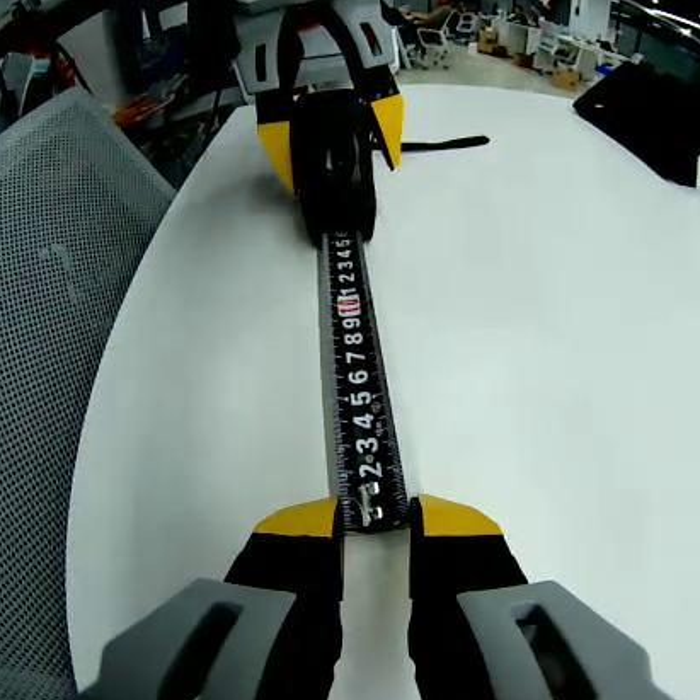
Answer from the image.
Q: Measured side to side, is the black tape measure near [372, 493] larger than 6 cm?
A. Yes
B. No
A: B.
